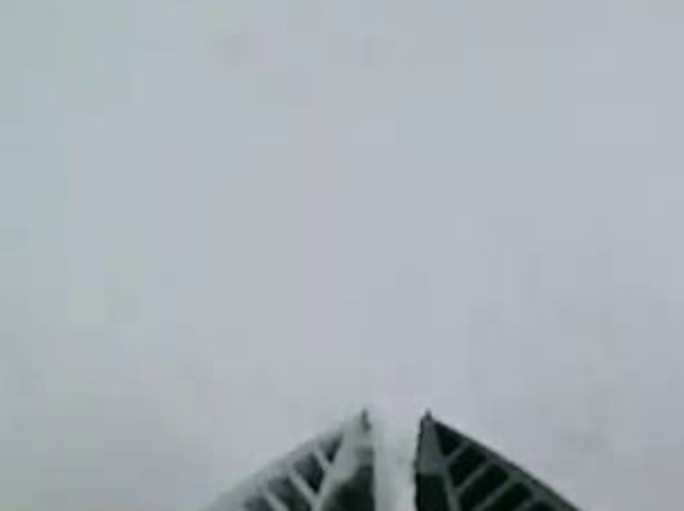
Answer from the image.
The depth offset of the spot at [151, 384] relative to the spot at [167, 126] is -2 in.
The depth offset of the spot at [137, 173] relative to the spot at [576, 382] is 3 in.
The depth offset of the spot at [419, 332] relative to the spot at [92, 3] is -4 in.
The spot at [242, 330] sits 11 in from the camera.
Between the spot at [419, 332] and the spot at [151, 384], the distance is 3 in.
